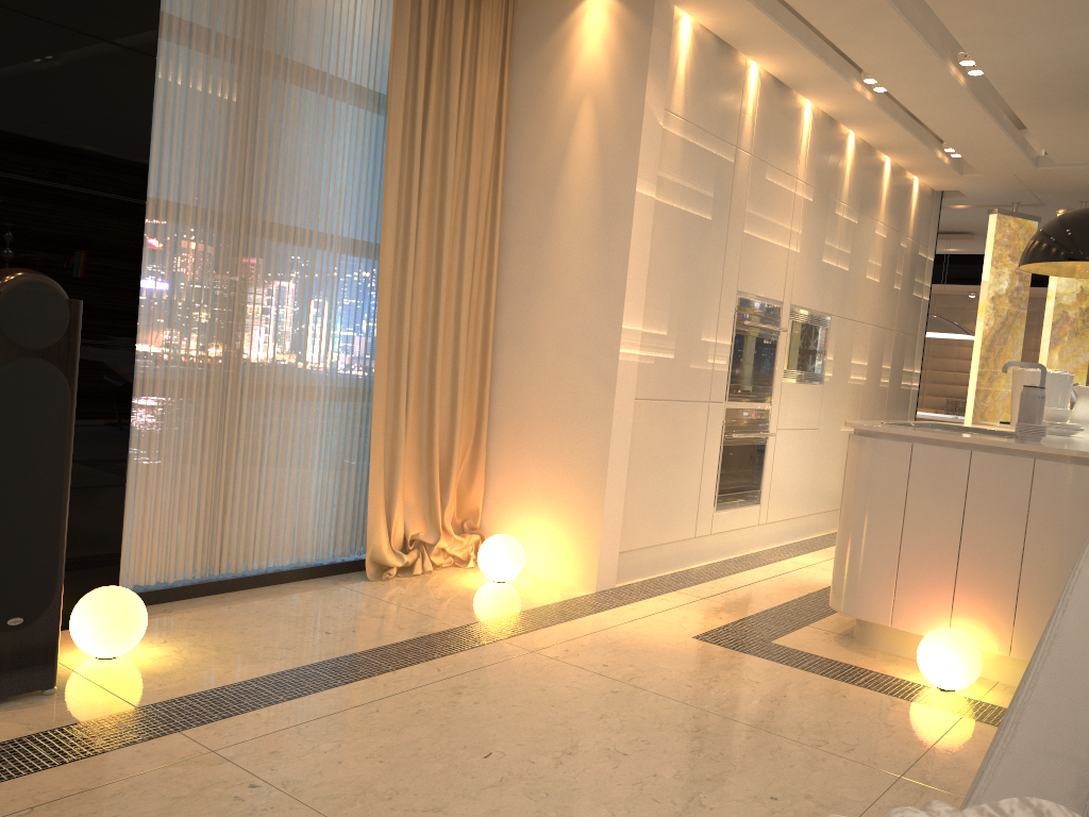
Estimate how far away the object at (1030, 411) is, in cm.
370.1
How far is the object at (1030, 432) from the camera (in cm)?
361.9
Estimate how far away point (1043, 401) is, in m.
3.750
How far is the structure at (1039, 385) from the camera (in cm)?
392.5
